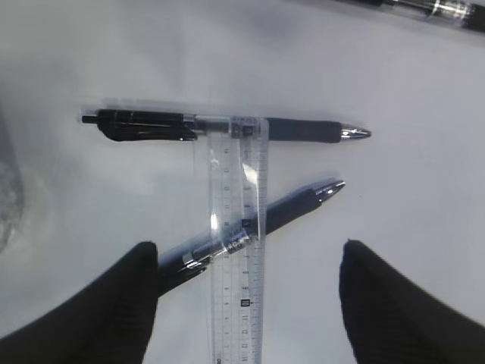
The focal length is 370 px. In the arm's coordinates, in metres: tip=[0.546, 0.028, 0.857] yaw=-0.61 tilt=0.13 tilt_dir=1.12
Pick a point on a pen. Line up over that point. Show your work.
Pen: at (122, 125)
Going straight down, the gripper lands at: (250, 190)
Offset right in the image ≈ -0.065 m
Offset up in the image ≈ 0.035 m
Image right, in the arm's axes = (cos(yaw), sin(yaw)) = (cos(-0.61), sin(-0.61)) = (0.820, -0.573)
Image up, in the arm's axes = (-sin(yaw), cos(yaw)) = (0.573, 0.820)
Move = offset right * image right + offset up * image up = -0.065 * (0.820, -0.573) + 0.035 * (0.573, 0.820) = (-0.033, 0.066) m
New position = tip + move = (0.546, 0.028) + (-0.033, 0.066) = (0.513, 0.094) m
Distance to move = sqrt((-0.033)^2 + 0.066^2) = 0.074 m
Already lined up (within 0.02 m)? 0.074 >= 0.02, so no
